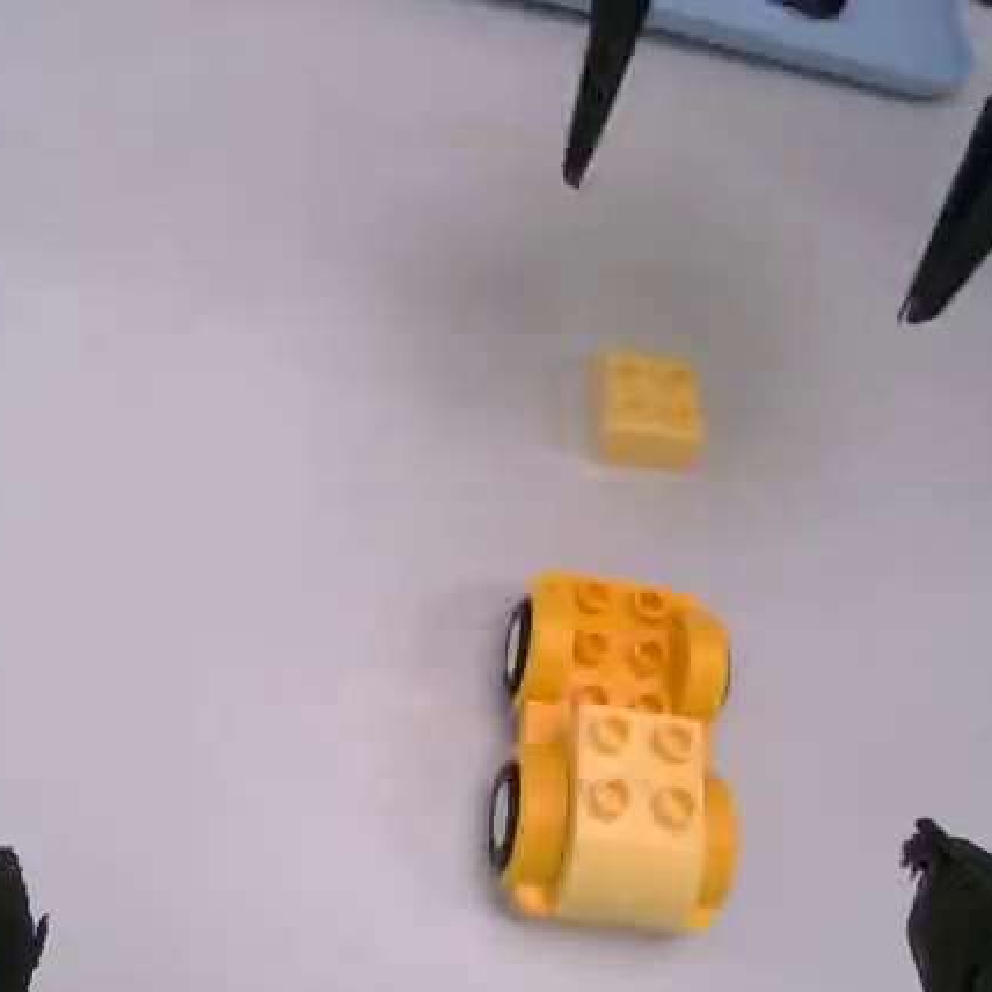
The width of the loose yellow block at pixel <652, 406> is 4 cm.
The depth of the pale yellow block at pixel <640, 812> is 22 cm.
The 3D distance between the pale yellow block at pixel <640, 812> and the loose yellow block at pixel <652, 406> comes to 15 cm.
